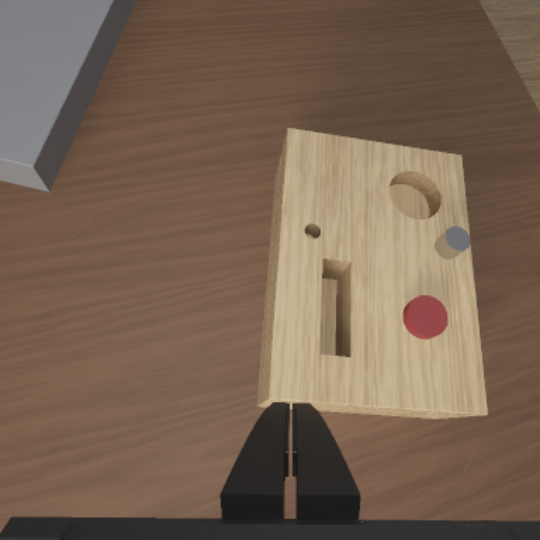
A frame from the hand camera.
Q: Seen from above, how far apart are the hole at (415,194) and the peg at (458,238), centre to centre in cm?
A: about 3.5 cm
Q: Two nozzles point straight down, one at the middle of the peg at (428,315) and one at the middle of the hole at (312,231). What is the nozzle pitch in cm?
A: about 7.2 cm
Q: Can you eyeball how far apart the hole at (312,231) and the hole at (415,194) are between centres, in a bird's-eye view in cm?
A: about 6.6 cm
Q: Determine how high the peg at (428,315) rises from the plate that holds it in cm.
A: about 0.6 cm
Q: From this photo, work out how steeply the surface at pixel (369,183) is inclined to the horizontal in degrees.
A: about 0 deg
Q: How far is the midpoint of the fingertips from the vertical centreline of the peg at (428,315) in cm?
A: about 9.2 cm
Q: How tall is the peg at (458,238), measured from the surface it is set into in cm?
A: about 1.2 cm
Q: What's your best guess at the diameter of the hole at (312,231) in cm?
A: about 0.9 cm
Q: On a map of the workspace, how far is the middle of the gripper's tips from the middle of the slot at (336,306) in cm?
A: about 6.3 cm
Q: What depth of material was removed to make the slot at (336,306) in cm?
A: about 2.9 cm
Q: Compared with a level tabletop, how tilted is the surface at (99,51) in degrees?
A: about 90 deg
